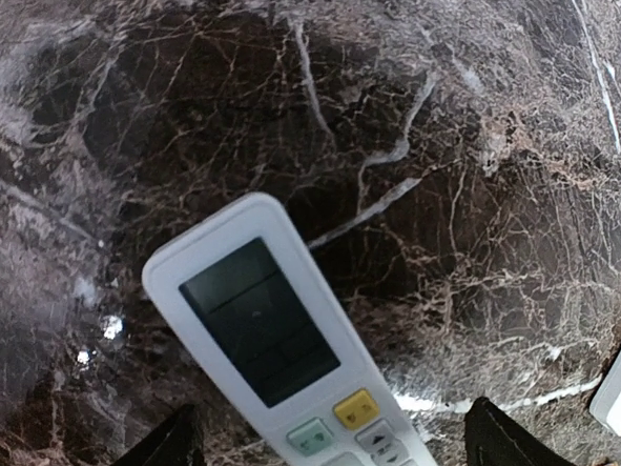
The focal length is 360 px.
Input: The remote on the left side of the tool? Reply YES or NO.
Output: YES
